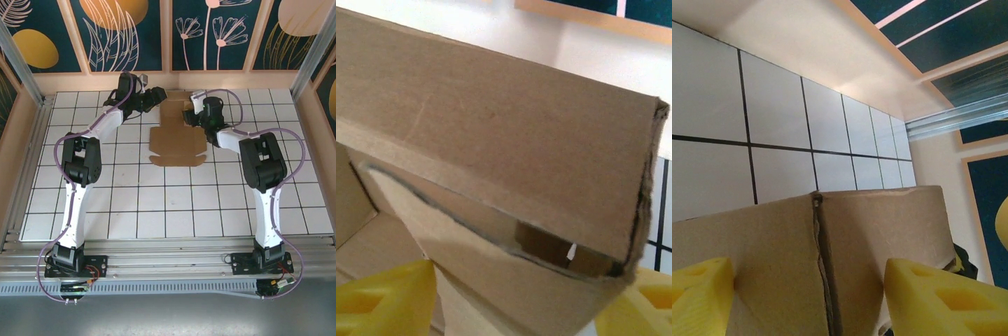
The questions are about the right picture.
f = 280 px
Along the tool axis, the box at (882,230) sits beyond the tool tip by 1.4 centimetres.
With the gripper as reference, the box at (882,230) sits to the right.
